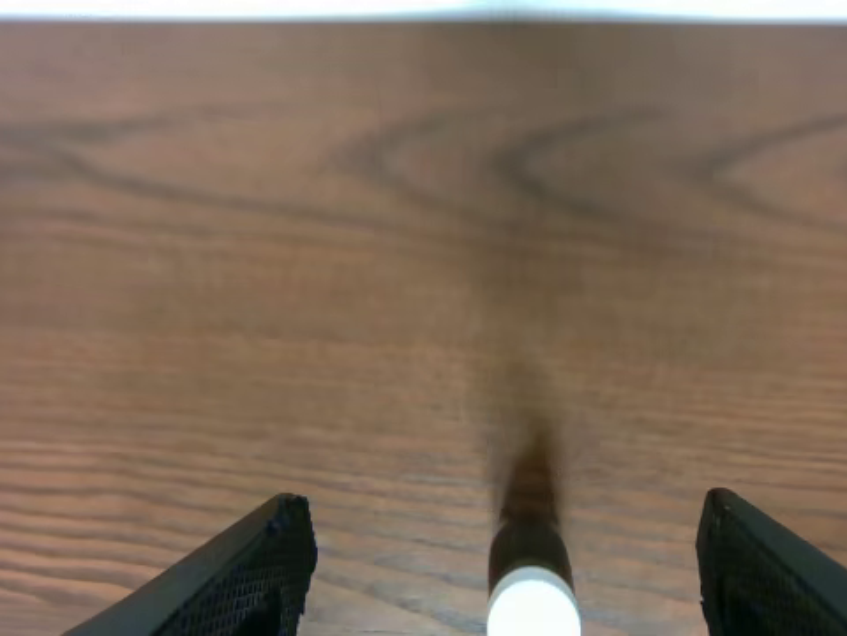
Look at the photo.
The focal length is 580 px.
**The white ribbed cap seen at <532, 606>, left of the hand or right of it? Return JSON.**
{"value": "right"}

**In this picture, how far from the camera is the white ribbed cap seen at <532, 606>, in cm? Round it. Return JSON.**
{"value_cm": 18}

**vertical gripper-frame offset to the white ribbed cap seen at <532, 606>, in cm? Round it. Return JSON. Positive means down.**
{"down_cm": 9}

